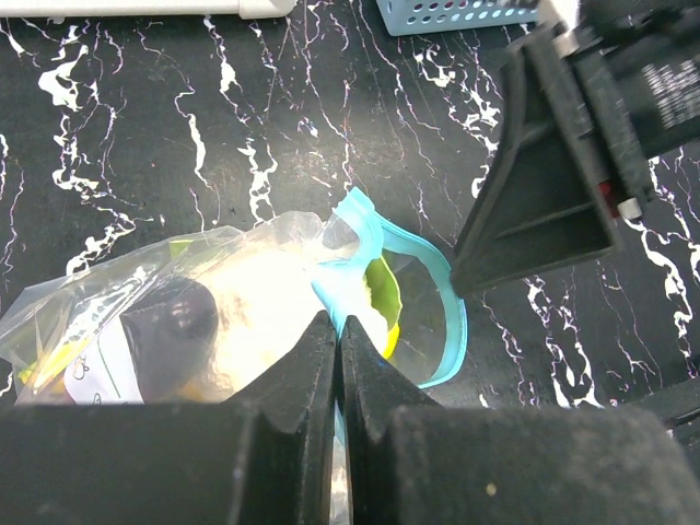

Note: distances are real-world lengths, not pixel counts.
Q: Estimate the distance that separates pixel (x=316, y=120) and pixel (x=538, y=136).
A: 22.6 cm
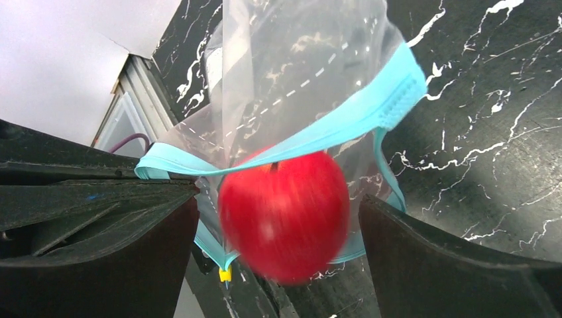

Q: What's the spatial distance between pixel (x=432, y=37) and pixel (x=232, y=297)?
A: 38.4 cm
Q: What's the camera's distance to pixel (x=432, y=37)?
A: 25.6 cm
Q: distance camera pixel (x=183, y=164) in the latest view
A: 12.1 cm
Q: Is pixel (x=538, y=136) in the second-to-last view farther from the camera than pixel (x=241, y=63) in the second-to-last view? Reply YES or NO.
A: NO
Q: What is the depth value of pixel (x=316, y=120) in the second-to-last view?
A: 39.3 cm
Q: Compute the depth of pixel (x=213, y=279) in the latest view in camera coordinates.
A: 40.9 cm
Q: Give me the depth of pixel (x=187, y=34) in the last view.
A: 46.0 cm
